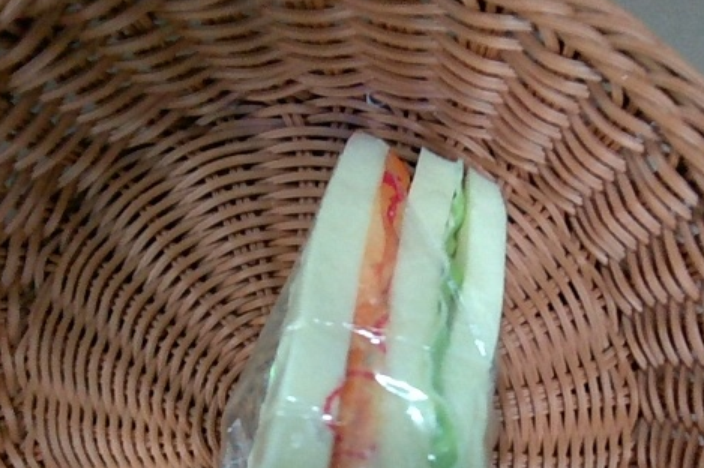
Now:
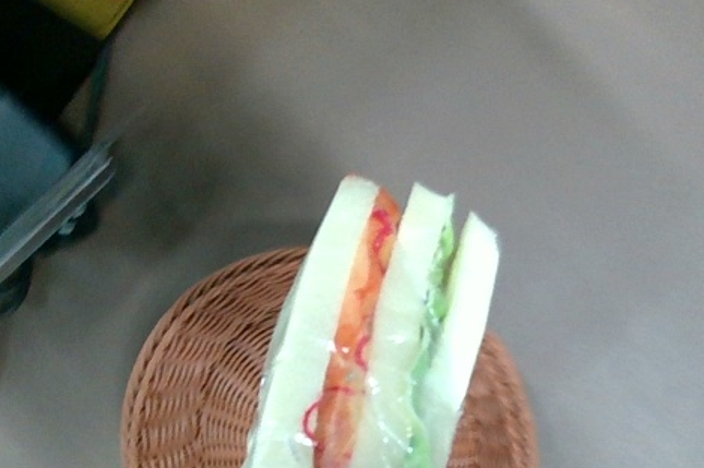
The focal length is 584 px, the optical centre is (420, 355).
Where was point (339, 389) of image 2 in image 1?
moved
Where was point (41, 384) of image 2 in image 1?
out of view
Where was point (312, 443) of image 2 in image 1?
moved
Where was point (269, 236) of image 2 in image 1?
out of view
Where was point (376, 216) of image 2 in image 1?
moved
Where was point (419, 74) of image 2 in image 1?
out of view
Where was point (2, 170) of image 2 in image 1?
out of view
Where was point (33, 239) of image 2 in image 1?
out of view
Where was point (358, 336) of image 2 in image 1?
moved
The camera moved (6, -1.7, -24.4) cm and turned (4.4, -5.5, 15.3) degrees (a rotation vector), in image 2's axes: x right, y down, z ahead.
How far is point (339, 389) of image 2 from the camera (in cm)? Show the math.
Same point in image 1: it moved, so can't triangulate
Depth ≈ 11.7 cm
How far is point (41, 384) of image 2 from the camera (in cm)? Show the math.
Same point in image 1: out of view, so can't triangulate
Depth ≈ 47.8 cm
